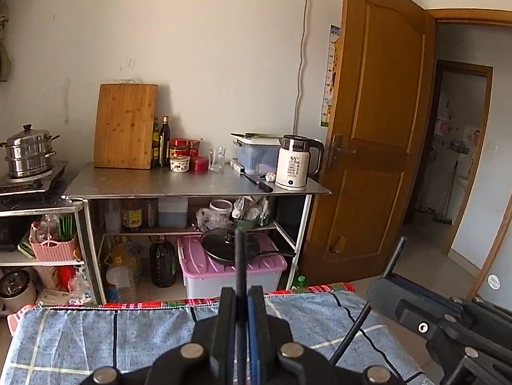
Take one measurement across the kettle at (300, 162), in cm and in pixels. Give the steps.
Physical span ≈ 24.2 cm
Opposite edges: (297, 189), (303, 136)
Span in pixels = sqrt((303 - 297)^2 + (189 - 136)^2) = 53 px
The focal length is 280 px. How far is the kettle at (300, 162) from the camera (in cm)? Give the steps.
Depth = focal length * physical span / span in pixels = 280 * 24.2 / 53 = 127.8 cm
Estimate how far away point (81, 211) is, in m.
1.009
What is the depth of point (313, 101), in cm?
157.8
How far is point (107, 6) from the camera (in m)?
1.008
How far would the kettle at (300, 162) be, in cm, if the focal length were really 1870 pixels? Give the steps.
Depth = focal length * physical span / span in pixels = 1870 * 24.2 / 53 = 853.8 cm
